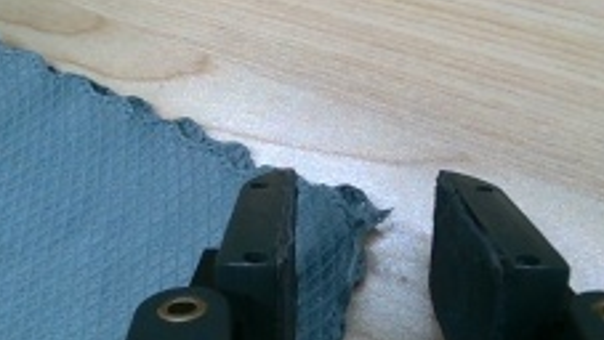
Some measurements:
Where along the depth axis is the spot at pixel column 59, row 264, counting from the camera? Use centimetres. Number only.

10.4

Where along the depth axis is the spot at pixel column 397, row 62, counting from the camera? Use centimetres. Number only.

13.5

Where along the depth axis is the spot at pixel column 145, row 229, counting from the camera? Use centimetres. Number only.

10.6

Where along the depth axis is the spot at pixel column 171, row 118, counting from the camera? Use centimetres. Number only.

13.6

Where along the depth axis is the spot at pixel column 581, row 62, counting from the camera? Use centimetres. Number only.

12.9

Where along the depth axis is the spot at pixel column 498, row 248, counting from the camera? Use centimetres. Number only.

7.3

